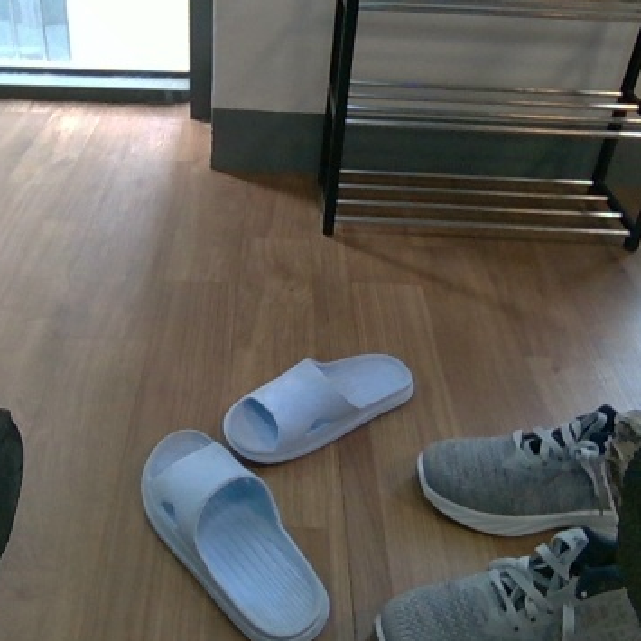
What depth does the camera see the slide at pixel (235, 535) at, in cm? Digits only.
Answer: 64.6
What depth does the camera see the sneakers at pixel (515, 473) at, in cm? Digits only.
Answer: 68.1
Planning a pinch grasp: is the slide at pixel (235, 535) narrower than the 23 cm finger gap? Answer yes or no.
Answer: yes
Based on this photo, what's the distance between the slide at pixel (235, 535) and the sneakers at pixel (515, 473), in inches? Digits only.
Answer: 10.7
